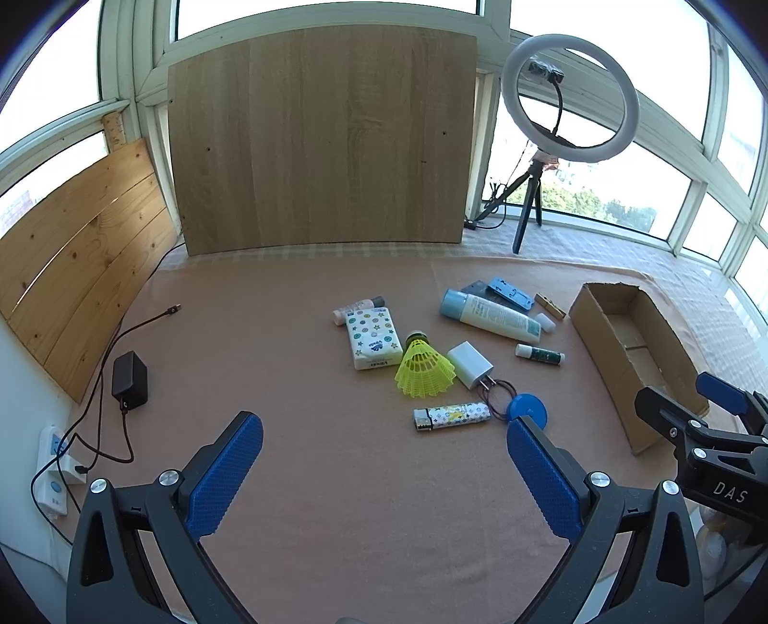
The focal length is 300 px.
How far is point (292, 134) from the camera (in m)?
0.40
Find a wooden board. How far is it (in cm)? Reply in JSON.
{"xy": [331, 133], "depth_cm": 40.2}
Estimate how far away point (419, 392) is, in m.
0.31
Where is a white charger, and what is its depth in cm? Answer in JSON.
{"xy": [470, 365], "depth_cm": 31.9}
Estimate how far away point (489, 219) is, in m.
0.62
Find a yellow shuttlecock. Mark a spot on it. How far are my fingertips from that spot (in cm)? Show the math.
Where the fingertips would meet: pixel (385, 404), depth ≈ 13.1 cm
Yellow shuttlecock: pixel (425, 371), depth ≈ 30.0 cm
Forward = object depth - fingertip depth = 30.0 - 13.1 = 16.9 cm
Right of the fingertips ≈ 4.1 cm
Down from the fingertips ≈ 1.1 cm
Distance = sqrt(forward^2 + right^2 + down^2) = sqrt(16.9^2 + 4.1^2 + 1.1^2) = 17.4 cm
